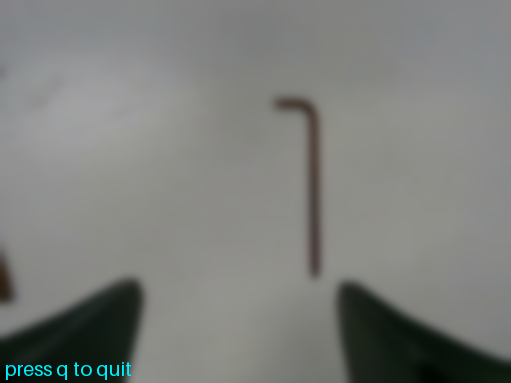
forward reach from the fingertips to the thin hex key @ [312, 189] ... 18 centimeters
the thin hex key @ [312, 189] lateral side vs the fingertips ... right
